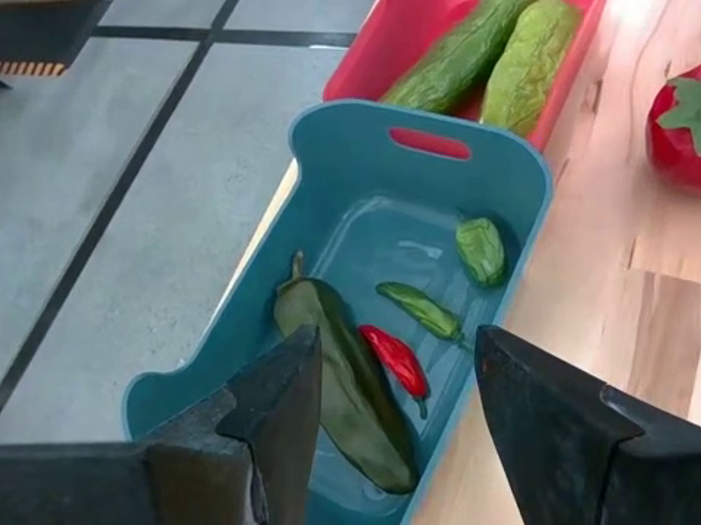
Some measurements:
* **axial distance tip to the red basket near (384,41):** 25 centimetres
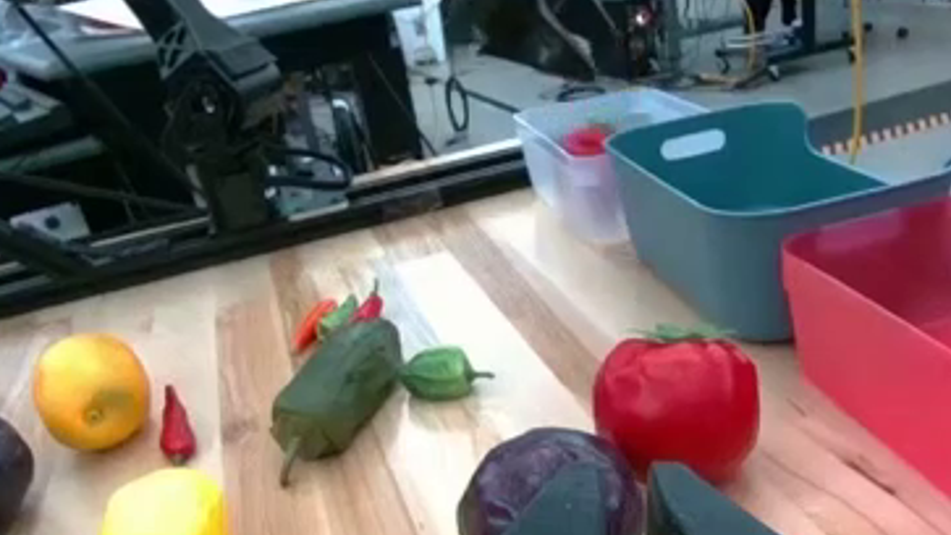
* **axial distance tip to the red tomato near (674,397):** 20 centimetres
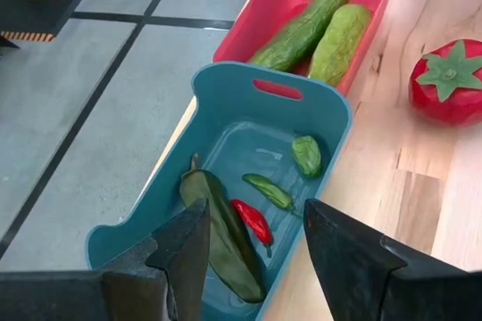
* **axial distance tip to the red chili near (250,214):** 13 centimetres
